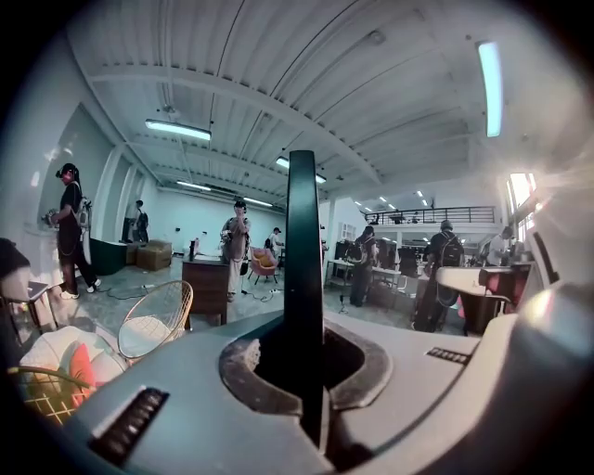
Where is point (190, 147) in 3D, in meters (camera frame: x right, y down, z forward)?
(-2.436, -2.107, 2.377)

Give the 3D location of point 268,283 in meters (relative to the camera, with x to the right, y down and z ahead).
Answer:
(-0.735, 1.068, 3.338)

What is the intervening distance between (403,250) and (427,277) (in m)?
0.885

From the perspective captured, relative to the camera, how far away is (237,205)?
2036 mm

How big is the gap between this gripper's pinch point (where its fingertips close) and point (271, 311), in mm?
2166

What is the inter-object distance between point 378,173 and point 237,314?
373.7cm

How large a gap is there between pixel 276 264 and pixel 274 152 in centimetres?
263.6

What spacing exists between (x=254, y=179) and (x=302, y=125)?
2872 millimetres

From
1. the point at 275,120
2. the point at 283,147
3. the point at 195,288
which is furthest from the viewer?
the point at 283,147

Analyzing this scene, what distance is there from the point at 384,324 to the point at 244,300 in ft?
7.537

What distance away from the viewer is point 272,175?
3455mm

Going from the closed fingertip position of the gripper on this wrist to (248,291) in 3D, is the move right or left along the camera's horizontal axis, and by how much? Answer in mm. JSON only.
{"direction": "left", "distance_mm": 999}

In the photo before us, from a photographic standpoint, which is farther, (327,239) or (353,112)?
(327,239)

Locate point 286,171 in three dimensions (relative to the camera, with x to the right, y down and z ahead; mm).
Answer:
(-318, -1786, 3422)

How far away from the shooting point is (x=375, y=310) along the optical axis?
2.302 meters

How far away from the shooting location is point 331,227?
3.964m

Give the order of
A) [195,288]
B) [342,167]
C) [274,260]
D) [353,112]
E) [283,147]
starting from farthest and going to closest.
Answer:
[274,260]
[342,167]
[283,147]
[353,112]
[195,288]

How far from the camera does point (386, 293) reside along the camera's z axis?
100.64 inches

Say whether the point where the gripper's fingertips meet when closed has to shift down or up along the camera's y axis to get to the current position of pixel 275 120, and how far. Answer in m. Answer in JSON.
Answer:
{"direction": "up", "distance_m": 1.922}

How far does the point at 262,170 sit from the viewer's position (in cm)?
330.5

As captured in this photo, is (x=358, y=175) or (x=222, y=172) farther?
(x=222, y=172)

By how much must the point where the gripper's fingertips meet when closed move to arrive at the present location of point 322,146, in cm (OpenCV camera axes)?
(42.7, -177.1, 216.6)

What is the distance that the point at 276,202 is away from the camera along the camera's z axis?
16.909 ft

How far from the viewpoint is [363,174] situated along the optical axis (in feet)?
9.578

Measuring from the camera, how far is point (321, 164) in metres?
2.885

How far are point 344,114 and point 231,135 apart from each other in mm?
2041

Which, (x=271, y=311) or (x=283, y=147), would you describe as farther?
(x=283, y=147)
